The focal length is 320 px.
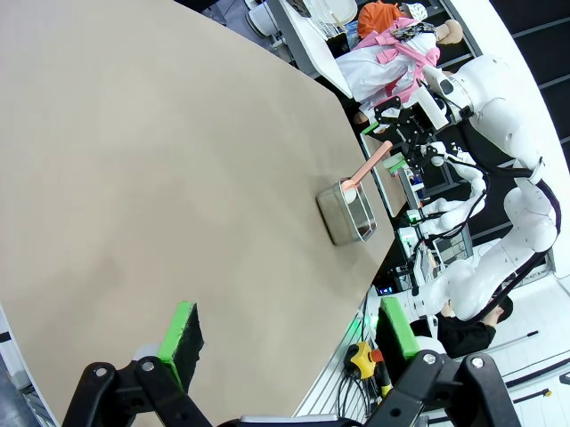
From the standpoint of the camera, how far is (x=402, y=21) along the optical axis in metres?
1.76

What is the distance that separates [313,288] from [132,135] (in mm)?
331

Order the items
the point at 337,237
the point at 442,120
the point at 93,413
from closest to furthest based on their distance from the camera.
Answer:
the point at 93,413, the point at 442,120, the point at 337,237

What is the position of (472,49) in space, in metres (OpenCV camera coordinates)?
(2.718, -2.443, 3.650)

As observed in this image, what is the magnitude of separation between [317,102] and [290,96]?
206 mm

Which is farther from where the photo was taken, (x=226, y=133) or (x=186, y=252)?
(x=226, y=133)

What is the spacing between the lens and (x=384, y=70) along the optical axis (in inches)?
71.58

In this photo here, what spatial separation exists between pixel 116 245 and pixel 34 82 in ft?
0.51

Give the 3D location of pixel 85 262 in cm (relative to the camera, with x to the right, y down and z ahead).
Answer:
(-14.0, 3.1, 19.8)

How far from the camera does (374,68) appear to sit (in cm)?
183.6

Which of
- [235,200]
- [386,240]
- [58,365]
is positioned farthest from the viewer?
[386,240]

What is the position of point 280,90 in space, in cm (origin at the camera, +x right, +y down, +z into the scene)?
(-0.6, -27.7, 66.0)

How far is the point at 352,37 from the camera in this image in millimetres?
2335

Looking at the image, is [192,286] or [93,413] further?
[192,286]

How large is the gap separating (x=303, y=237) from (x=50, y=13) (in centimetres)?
45.6

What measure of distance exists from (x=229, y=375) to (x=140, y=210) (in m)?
0.17

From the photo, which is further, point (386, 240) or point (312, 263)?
point (386, 240)

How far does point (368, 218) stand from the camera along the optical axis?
71.6 centimetres

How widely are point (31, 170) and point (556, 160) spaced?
16.698 ft

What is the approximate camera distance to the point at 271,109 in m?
0.58

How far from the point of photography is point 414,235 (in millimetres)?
2122

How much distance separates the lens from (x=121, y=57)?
287 millimetres

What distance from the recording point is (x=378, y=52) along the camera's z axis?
1.81 meters
